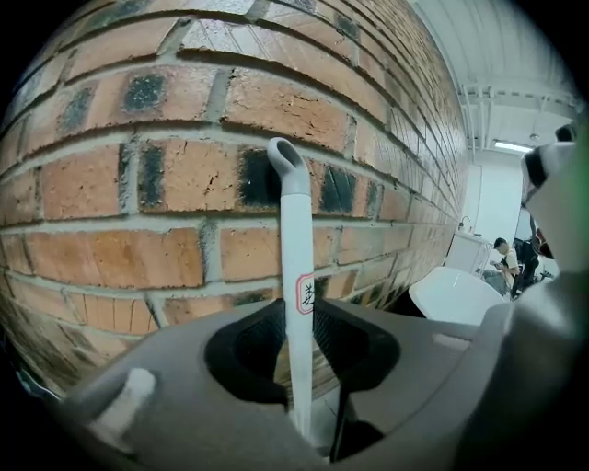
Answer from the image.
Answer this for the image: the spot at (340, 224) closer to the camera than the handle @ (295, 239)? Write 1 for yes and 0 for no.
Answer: 0
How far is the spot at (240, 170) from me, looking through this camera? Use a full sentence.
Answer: In this image, the depth of the spot at (240, 170) is roughly 3 inches.
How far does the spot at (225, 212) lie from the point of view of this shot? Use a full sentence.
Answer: The distance from the camera to the spot at (225, 212) is 4 inches.
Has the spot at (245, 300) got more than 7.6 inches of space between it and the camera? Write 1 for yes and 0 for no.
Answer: 0
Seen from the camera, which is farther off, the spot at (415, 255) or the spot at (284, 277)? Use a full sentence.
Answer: Out of the spot at (415, 255) and the spot at (284, 277), the one further from the camera is the spot at (415, 255).
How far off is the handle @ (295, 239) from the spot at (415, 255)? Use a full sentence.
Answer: The handle @ (295, 239) lies at a distance from the spot at (415, 255) of about 17 inches.
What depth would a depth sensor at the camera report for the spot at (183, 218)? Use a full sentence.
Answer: The spot at (183, 218) sits 3 inches from the camera.
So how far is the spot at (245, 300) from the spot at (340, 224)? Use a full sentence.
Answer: The Euclidean distance from the spot at (245, 300) to the spot at (340, 224) measures 5 inches.
